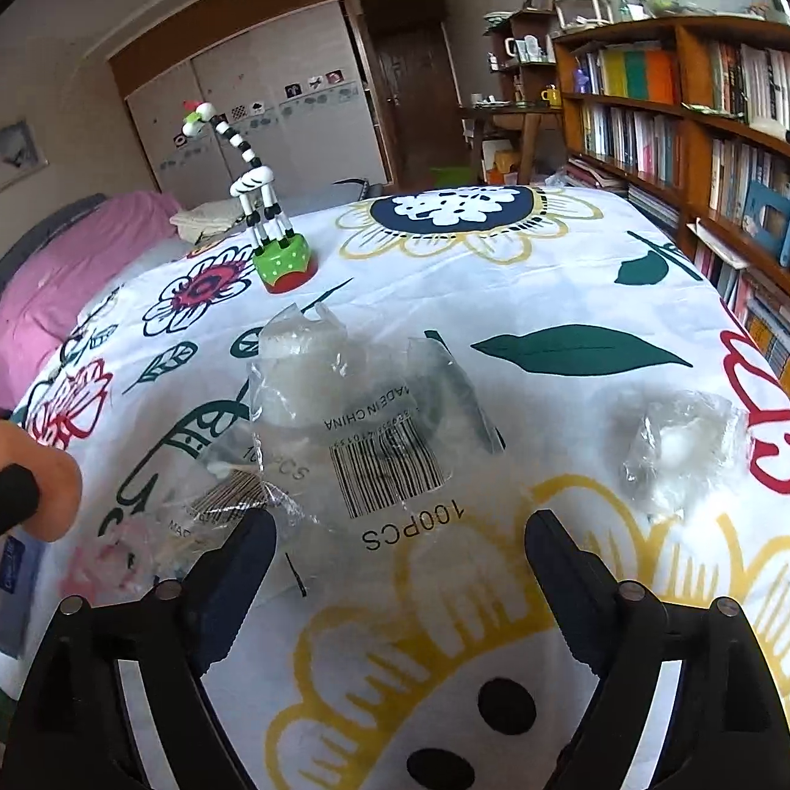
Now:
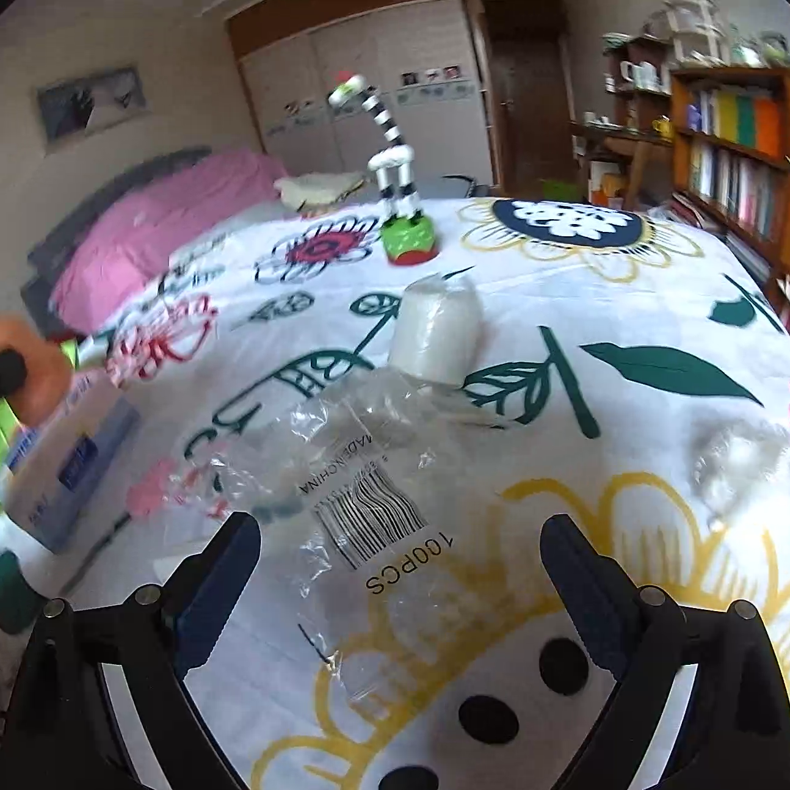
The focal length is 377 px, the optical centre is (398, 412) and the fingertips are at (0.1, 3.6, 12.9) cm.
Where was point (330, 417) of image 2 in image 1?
[218, 479]
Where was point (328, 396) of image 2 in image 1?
[215, 455]
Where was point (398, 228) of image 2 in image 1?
[271, 253]
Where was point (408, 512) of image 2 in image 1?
[307, 573]
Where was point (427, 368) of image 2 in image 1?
[294, 414]
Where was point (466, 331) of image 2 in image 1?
[332, 364]
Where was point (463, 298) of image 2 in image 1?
[319, 329]
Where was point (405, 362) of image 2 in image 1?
[275, 411]
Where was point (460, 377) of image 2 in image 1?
[335, 413]
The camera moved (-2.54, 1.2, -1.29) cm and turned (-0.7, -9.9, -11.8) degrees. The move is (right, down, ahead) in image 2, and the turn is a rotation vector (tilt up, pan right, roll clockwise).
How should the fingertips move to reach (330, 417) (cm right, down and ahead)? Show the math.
Match in image 1: (218, 479)
Lens distortion: too large to triangulate
Depth by eye ≈ 16.3 cm
Right of the camera = (x - centre x) * depth / focal length = (330 - 398) * 16.3 / 377 = -2.9 cm
Down from the camera = (y - centre y) * depth / focal length = (417 - 412) * 16.3 / 377 = 0.2 cm
Offset = (right, down, depth) - fingertips = (-2.9, 0.2, 16.3) - (0.1, 3.6, 12.9) = (-3.0, -3.4, 3.4) cm
Between the fingers? no
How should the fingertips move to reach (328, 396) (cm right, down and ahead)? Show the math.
Match in image 1: (215, 455)
Lens distortion: too large to triangulate
Depth by eye ≈ 17.2 cm
Right of the camera = (x - centre x) * depth / focal length = (328 - 398) * 17.2 / 377 = -3.2 cm
Down from the camera = (y - centre y) * depth / focal length = (396 - 412) * 17.2 / 377 = -0.7 cm
Offset = (right, down, depth) - fingertips = (-3.2, -0.7, 17.2) - (0.1, 3.6, 12.9) = (-3.3, -4.3, 4.3) cm
Between the fingers? no
